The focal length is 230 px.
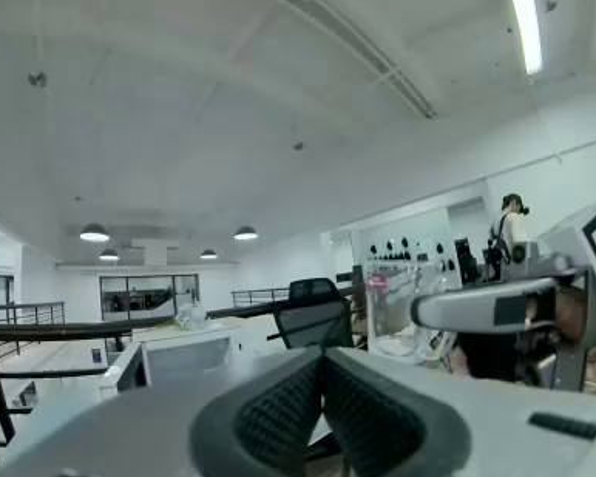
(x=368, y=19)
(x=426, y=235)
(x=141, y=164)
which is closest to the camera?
(x=368, y=19)

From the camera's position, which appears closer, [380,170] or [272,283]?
[380,170]

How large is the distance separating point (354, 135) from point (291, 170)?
1.797 meters

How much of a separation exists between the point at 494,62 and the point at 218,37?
11.379ft

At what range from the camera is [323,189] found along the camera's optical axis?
485.8 cm

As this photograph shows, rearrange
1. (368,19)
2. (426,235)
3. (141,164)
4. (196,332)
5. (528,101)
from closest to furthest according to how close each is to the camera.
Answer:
(196,332) → (368,19) → (528,101) → (141,164) → (426,235)

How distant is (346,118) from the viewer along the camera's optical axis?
3429 millimetres

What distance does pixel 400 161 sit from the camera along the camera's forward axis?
361.9cm

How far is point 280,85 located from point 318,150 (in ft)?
6.097

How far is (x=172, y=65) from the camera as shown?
215.9 cm

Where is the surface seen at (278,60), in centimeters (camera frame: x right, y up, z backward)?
(-27.4, 206.7, -232.3)

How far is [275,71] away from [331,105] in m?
1.041

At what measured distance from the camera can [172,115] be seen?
2972mm

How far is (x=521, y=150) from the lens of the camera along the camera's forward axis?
7.453 feet

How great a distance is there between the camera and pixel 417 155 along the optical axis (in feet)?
11.151

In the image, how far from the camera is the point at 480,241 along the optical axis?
14.800 feet

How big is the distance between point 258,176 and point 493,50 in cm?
481.9

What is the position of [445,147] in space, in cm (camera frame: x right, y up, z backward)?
(228.4, 143.9, -305.3)

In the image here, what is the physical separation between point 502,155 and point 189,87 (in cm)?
439.1

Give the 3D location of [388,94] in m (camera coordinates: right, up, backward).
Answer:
(1.291, 2.134, -2.921)

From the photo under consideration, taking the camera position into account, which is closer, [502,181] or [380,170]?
[502,181]

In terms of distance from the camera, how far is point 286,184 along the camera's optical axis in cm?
565.7

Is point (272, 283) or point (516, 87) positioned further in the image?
point (272, 283)
